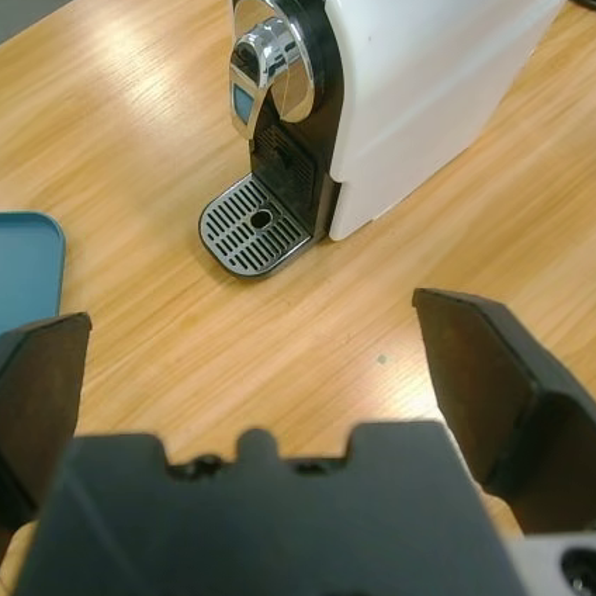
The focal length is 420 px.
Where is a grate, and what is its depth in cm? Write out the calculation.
Position in the image: (248, 228)
Edges: (218, 197), (279, 263)
Apparent span = √((279 - 218)² + (263 - 197)²) = 90 px
Real span ≈ 8.2 cm
Distance = focal length · real span / apparent span = 420 · 8.2 / 90 = 38.3 cm
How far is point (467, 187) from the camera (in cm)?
38.9
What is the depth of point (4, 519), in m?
0.082
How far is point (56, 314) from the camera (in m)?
0.371
